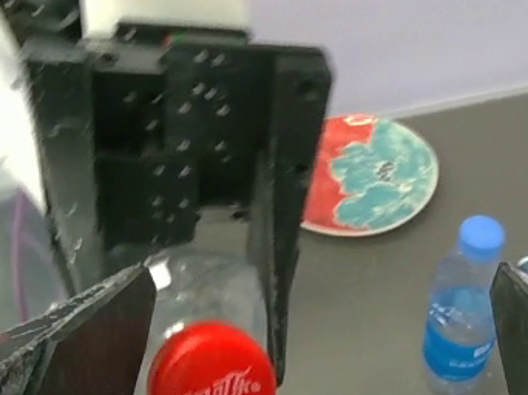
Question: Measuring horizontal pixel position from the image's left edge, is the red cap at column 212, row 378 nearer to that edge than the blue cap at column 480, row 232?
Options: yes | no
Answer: yes

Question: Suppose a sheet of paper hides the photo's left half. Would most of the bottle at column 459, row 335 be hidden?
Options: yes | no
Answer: no

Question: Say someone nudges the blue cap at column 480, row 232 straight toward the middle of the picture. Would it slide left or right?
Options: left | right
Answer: left

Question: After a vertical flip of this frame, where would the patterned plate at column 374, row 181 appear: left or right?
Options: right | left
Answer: right

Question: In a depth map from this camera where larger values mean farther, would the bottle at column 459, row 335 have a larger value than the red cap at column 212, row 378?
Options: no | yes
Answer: yes

